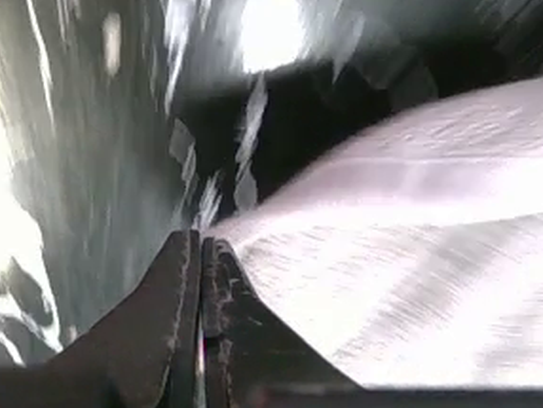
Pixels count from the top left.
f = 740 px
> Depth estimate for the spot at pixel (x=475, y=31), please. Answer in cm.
Roughly 22.8 centimeters from the viewpoint.
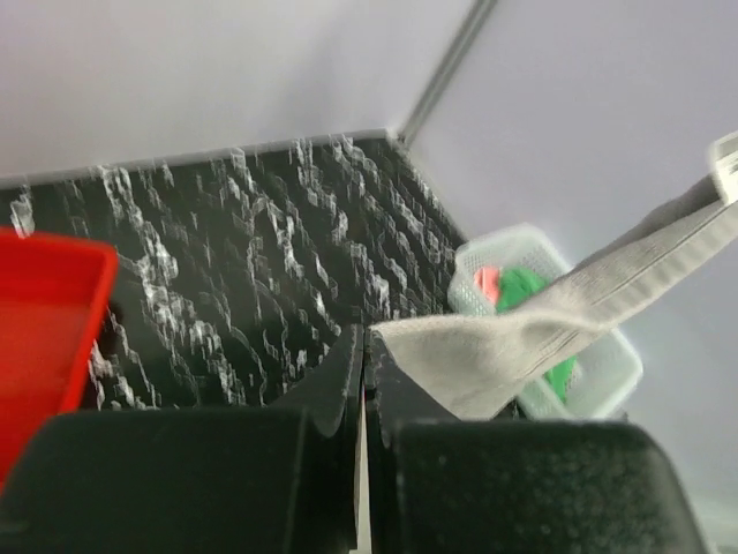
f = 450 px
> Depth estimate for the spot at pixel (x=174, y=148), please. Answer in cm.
Roughly 75.7 centimeters from the viewpoint.
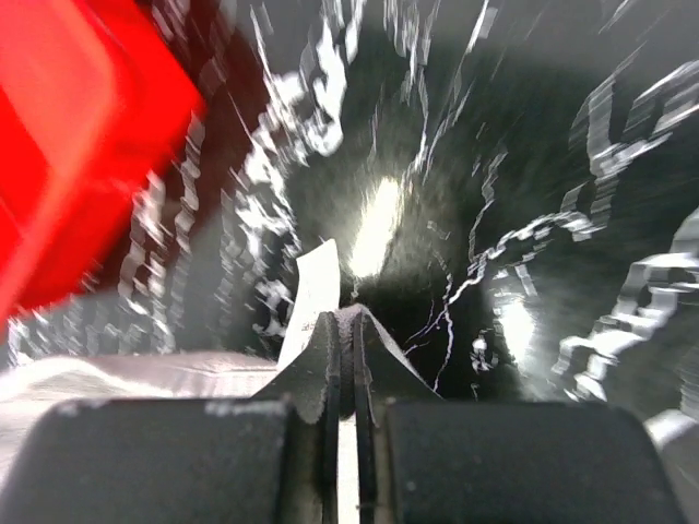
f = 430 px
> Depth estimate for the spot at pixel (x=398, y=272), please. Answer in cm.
Roughly 25.2 centimeters from the viewpoint.
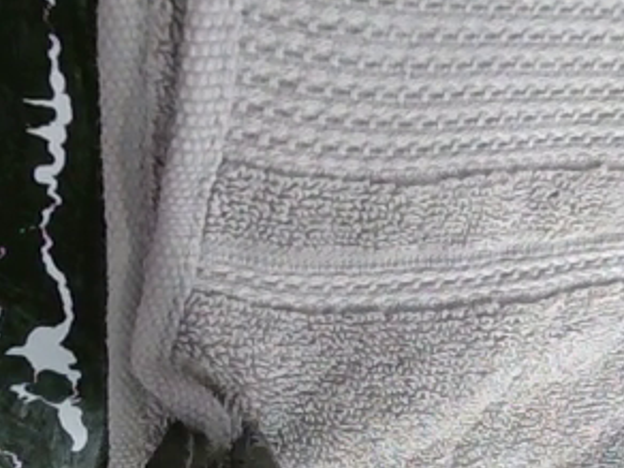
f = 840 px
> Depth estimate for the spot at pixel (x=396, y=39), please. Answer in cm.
Roughly 12.9 centimeters from the viewpoint.
